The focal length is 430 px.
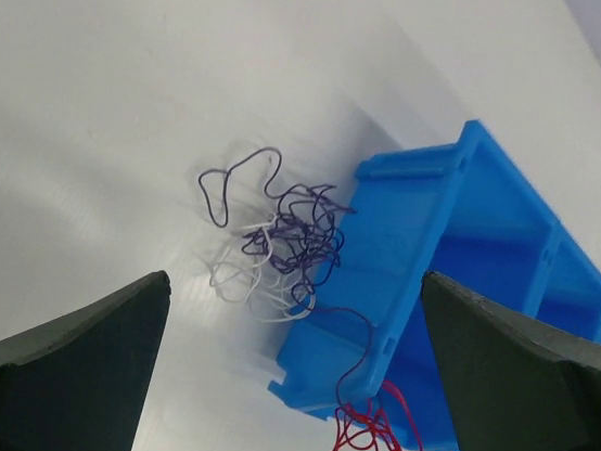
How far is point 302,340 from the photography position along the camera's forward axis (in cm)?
33.3

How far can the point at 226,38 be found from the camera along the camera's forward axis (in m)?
0.309

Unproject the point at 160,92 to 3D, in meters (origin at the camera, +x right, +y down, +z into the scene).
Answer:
(-0.094, -0.089, 0.285)

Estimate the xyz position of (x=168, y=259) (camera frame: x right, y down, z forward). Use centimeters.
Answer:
(-9.2, 2.4, 29.6)

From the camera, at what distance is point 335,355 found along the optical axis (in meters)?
0.293

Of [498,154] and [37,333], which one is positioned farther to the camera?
[498,154]

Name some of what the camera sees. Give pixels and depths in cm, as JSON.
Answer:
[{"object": "purple-and-white knot", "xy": [285, 241], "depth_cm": 34.8}]

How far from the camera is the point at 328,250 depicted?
0.363m

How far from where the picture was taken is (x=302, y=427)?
0.371 metres

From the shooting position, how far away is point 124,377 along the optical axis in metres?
0.110

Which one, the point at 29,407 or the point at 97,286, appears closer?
the point at 29,407

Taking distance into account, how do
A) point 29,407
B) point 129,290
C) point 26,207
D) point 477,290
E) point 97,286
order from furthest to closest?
1. point 477,290
2. point 97,286
3. point 26,207
4. point 129,290
5. point 29,407

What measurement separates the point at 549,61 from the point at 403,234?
0.428 meters

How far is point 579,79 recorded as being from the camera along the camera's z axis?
61.3 cm

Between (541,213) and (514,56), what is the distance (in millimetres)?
258

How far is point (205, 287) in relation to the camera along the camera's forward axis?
31.3cm

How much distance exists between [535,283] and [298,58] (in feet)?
0.898

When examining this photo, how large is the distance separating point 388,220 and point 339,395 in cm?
13.2
